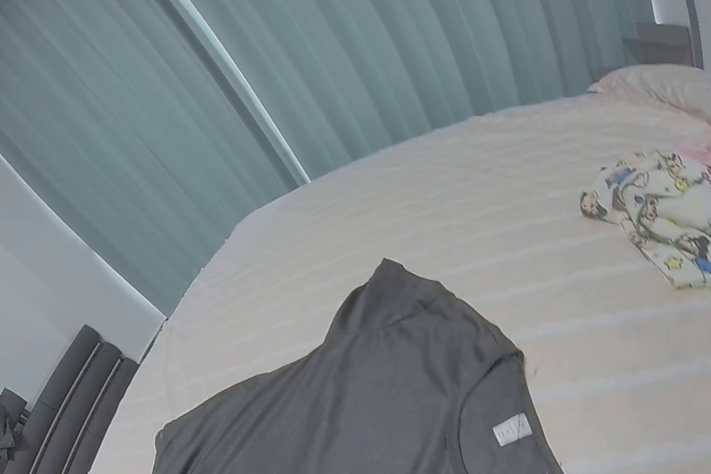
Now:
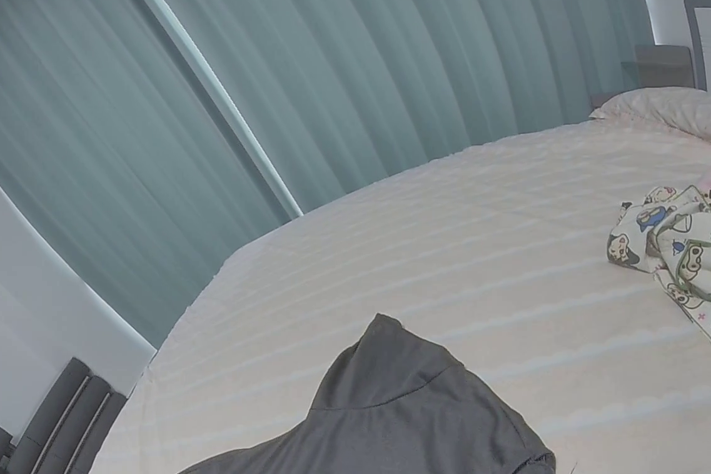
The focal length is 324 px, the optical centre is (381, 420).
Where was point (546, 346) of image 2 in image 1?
[522, 279]
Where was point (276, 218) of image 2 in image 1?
[284, 185]
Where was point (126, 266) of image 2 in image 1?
[135, 235]
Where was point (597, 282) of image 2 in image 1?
[570, 231]
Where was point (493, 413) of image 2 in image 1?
[477, 327]
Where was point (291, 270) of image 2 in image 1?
[303, 230]
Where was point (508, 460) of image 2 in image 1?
[487, 358]
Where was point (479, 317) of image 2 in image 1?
[469, 260]
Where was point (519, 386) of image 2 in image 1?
[499, 308]
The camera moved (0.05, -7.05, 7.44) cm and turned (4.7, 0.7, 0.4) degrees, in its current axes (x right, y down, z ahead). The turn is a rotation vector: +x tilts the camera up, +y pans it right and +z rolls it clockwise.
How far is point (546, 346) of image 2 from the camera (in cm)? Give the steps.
Match in image 1: (522, 279)
Lens distortion: too large to triangulate
Depth ≈ 31.3 cm
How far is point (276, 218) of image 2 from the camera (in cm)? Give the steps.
Match in image 1: (284, 185)
Lens distortion: too large to triangulate
Depth ≈ 141.3 cm
